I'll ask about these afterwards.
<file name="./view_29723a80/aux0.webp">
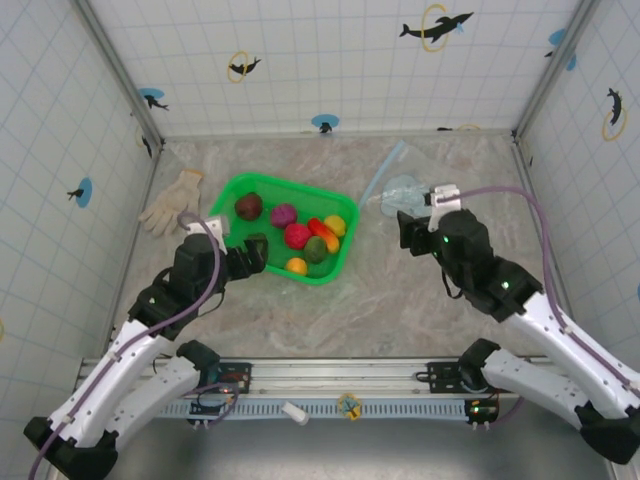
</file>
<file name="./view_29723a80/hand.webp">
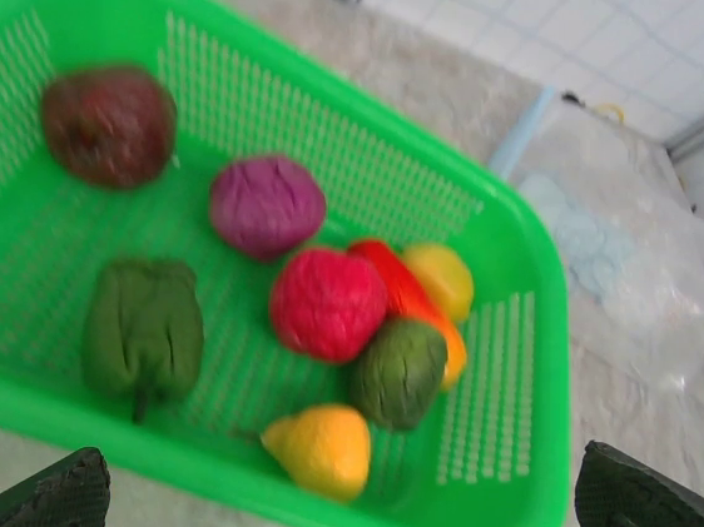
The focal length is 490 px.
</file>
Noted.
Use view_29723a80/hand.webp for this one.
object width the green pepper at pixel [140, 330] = 5.6 cm
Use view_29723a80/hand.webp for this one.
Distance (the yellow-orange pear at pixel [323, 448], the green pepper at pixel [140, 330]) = 11.1 cm
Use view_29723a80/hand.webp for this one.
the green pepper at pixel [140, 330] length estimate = 8.1 cm
